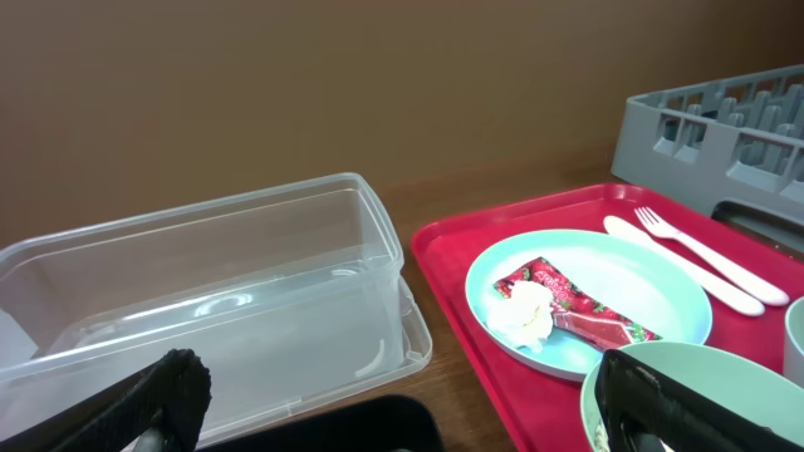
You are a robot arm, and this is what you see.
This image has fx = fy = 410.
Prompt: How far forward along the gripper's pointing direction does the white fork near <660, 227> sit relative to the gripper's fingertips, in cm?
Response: ~30.9 cm

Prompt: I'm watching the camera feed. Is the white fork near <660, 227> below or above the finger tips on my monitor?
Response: above

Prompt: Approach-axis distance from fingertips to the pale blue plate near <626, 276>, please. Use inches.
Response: ~9.5 in

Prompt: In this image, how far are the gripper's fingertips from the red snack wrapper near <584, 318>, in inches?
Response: ~10.6 in

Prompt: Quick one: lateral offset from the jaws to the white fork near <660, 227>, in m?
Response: 0.269 m to the right

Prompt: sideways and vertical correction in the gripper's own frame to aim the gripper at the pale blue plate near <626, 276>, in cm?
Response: 20.3 cm to the right, 13.1 cm down

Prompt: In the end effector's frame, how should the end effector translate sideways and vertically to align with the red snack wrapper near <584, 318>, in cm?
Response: 14.3 cm to the right, 13.3 cm down

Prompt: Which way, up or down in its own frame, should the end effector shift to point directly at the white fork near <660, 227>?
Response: down

